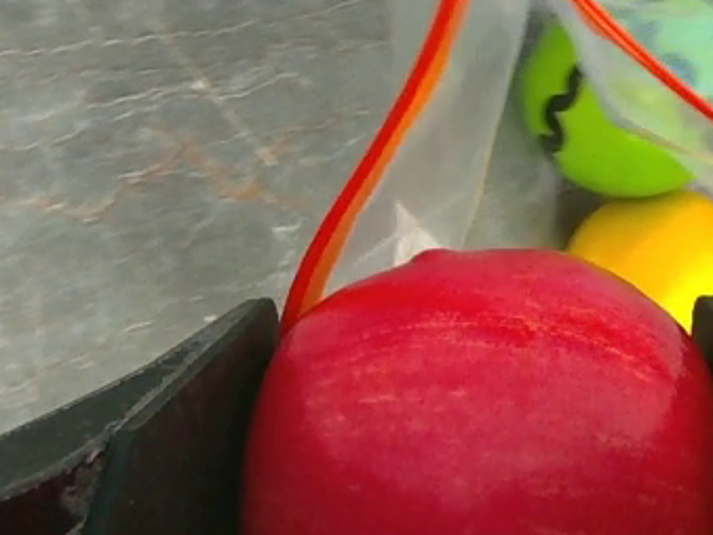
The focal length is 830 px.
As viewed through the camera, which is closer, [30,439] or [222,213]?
[30,439]

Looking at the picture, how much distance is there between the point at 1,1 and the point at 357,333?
7.79 inches

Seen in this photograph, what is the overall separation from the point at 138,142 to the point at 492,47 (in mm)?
137

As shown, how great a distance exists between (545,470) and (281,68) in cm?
21.9

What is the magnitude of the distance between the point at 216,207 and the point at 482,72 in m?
0.114

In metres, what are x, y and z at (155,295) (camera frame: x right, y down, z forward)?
(-0.065, 0.009, 0.288)

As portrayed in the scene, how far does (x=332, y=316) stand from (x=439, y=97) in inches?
8.07

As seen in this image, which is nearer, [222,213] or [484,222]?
[222,213]

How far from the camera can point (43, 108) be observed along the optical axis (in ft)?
0.881

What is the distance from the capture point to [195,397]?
0.116m

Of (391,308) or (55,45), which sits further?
(55,45)

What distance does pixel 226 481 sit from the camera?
12.9cm

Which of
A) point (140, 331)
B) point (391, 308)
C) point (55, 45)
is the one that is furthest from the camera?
point (140, 331)

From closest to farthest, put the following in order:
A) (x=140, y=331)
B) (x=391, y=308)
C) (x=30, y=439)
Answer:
(x=30, y=439), (x=391, y=308), (x=140, y=331)

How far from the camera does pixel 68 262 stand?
0.908 ft

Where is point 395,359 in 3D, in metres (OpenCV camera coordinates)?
(0.006, 0.012, 0.112)

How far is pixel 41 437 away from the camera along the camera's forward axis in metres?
0.097

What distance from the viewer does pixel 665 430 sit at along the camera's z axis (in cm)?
10.4

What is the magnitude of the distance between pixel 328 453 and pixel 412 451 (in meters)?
0.012

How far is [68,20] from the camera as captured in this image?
0.267 meters

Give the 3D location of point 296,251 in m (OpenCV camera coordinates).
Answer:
(-0.020, -0.006, 0.302)

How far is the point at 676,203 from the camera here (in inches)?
11.60

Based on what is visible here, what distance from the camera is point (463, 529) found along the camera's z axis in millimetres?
100
